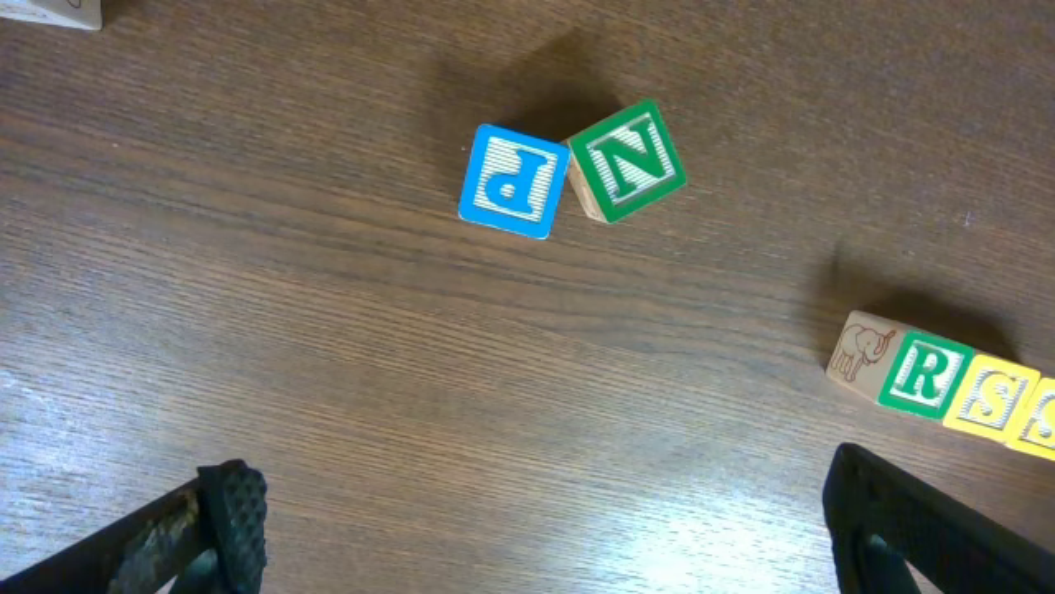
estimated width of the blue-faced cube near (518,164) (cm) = 2.9
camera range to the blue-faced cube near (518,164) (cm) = 16.7
